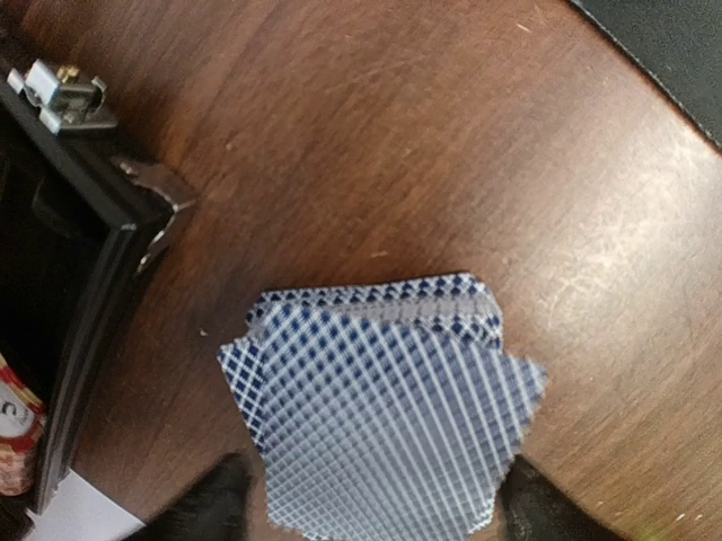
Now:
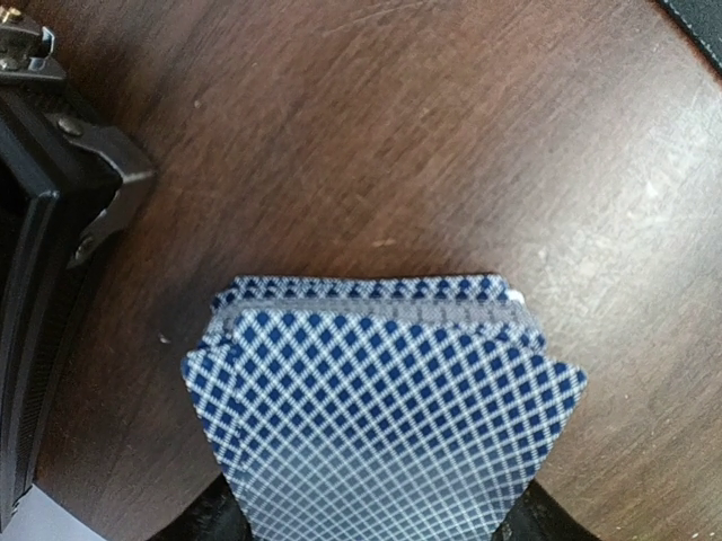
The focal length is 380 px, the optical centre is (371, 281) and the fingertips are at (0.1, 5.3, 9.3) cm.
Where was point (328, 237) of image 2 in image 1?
[336, 250]
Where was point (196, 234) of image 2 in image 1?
[231, 249]
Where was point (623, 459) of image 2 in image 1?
[595, 436]
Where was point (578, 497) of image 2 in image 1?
[557, 470]
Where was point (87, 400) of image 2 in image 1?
[131, 386]
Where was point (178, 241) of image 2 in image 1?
[216, 254]
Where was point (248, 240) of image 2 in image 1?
[273, 253]
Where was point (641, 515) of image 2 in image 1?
[621, 492]
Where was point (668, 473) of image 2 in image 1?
[642, 452]
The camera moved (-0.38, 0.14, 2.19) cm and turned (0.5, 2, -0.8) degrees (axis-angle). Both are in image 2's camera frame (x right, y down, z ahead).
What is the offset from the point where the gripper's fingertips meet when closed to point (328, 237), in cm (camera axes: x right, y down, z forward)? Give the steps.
In image 1: (336, 250)
Lens distortion: small
Corrected for the turn = (336, 250) rotated by (-0.5, -2, 0.8) degrees = (323, 253)
Shift in y = 253 - 237 = 16 px
Pixels from centre = 253 - 281 = -28 px
Depth = (focal length * move down - pixels from centre * move ahead) / shift = (380 * 0.14 - (-28) * 2.19) / 16 = (53.2 - (-61.32)) / 16 = 114.52 / 16 = 7.2 cm
Right of the camera = (x - centre x) * depth / focal length = (328 - 371) * 7.2 / 380 = -0.8 cm
Down from the camera = (y - centre y) * depth / focal length = (237 - 281) * 7.2 / 380 = -0.8 cm
Offset = (right, down, depth) - fingertips = (-0.8, -0.8, 7.2) - (0.1, 5.3, 9.3) = (-0.9, -6.1, -2.1) cm
Between the fingers? no
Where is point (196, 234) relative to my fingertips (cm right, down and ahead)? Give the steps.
In image 1: (231, 249)
Lens distortion: too large to triangulate
Estimated depth ≈ 7.4 cm
Right of the camera ≈ -3.7 cm
Down from the camera ≈ -1.0 cm
Offset = (right, down, depth) - fingertips = (-3.7, -1.0, 7.4) - (0.1, 5.3, 9.3) = (-3.8, -6.3, -1.9) cm
Between the fingers? no
